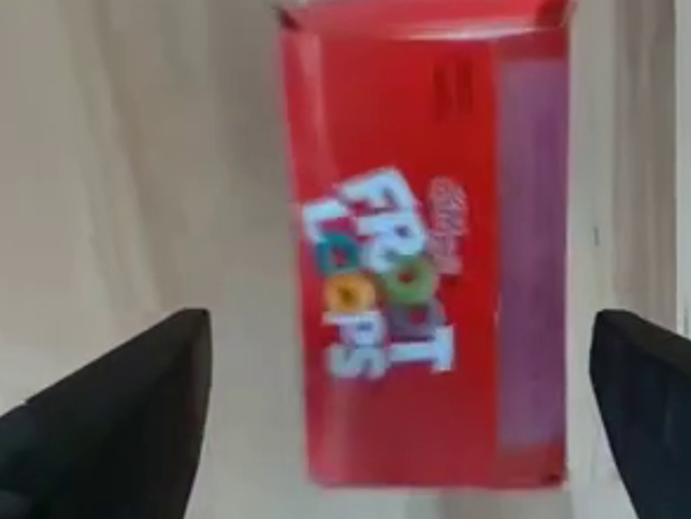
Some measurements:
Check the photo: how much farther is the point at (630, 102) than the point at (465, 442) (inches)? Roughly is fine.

4 inches

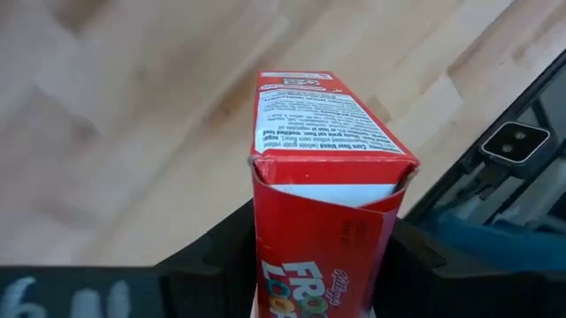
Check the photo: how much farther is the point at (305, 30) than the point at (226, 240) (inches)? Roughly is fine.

6 inches

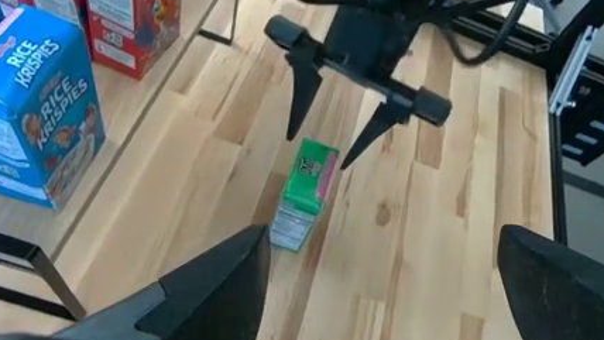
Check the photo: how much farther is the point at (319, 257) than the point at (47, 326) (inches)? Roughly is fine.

3 inches

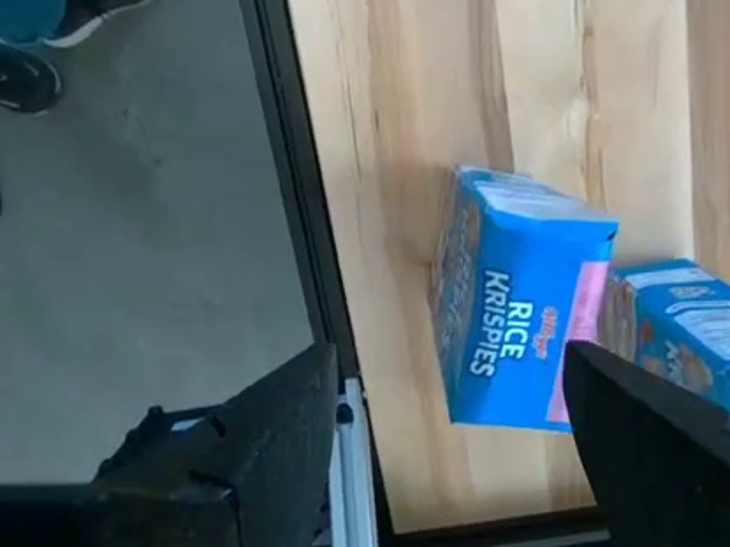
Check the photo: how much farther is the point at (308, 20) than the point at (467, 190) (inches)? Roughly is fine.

2 inches

